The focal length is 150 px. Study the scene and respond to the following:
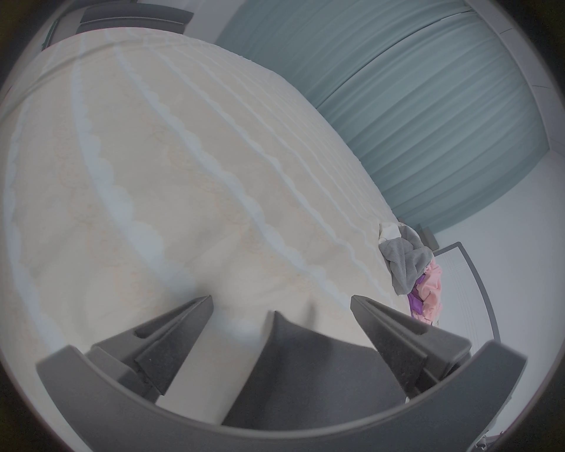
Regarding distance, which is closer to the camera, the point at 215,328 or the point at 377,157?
the point at 215,328

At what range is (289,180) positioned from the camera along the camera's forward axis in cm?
18.3

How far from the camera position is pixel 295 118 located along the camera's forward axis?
0.360 m

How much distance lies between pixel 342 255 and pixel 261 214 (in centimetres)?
12.2

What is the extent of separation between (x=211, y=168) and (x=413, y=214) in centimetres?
177.4

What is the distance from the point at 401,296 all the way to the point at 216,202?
46.9 cm

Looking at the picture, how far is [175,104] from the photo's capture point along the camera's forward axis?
4.47 inches

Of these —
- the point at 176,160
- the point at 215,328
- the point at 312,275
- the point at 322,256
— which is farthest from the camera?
the point at 322,256

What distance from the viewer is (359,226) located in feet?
0.912

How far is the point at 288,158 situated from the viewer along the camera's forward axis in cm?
20.8

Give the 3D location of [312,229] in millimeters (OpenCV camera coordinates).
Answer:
(34, 3, 169)

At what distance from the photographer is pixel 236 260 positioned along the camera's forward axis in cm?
9.7

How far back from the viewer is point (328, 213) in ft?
0.695

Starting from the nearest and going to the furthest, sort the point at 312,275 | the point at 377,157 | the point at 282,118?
the point at 312,275 < the point at 282,118 < the point at 377,157

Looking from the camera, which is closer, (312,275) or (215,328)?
(215,328)

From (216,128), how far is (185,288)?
0.156 meters

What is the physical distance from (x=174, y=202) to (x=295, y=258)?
0.103 m

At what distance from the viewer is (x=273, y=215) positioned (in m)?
0.138

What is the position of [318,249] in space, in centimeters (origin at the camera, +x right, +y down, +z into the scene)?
(3.9, 2.4, 16.0)

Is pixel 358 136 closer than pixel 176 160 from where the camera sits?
No

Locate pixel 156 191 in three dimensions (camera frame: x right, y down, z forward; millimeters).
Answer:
(-80, -22, 79)

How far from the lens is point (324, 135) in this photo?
0.495 meters

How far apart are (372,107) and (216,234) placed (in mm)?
1523
